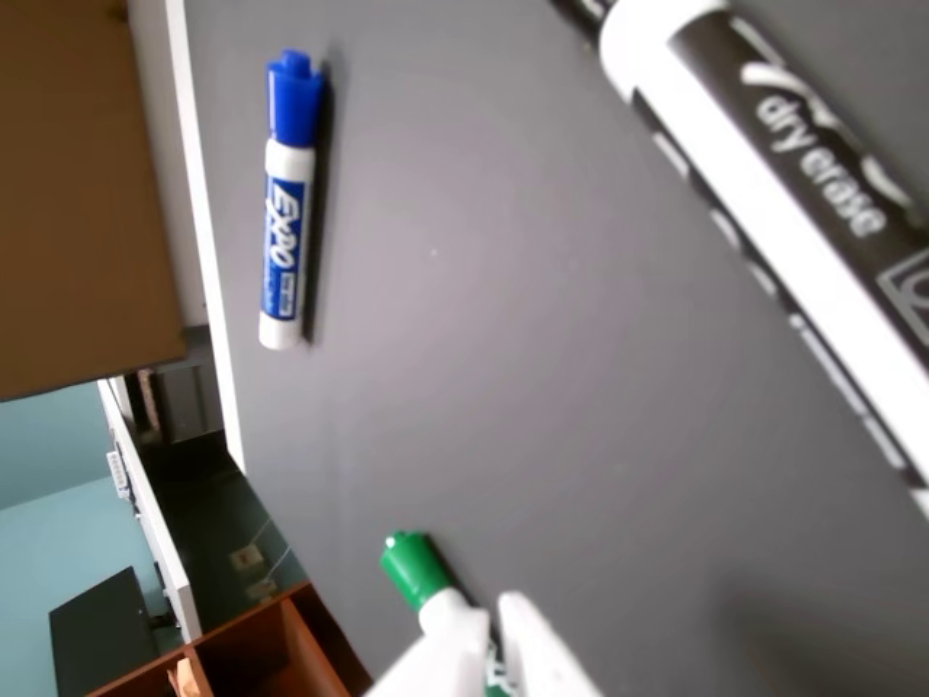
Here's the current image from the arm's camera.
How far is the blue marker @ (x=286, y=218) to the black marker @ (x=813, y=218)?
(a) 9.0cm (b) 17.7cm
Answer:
b
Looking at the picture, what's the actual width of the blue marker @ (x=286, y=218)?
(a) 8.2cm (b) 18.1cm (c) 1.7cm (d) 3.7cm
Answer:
c
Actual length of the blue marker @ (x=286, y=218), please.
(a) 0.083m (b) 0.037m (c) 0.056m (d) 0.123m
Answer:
d
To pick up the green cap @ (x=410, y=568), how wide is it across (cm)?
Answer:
1.9cm
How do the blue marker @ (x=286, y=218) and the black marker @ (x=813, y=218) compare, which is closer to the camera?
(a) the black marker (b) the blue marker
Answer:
a
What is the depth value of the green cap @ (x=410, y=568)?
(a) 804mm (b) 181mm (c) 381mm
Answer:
b
